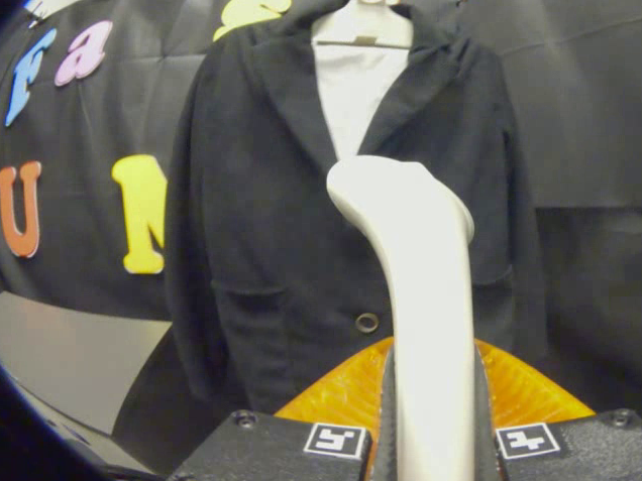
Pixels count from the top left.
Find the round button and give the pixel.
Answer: (367, 322)
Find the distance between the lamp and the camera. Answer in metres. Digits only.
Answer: No lamp in this image.
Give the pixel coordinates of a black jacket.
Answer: (259, 248)
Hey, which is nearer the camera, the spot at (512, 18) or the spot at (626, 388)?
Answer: spot at (626, 388)
